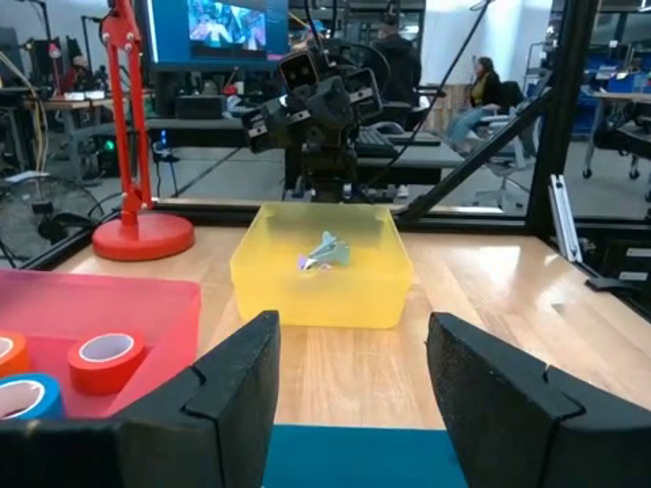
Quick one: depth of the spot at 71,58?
438.7 cm
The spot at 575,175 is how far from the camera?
486.7 cm
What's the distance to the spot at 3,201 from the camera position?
246.1 cm
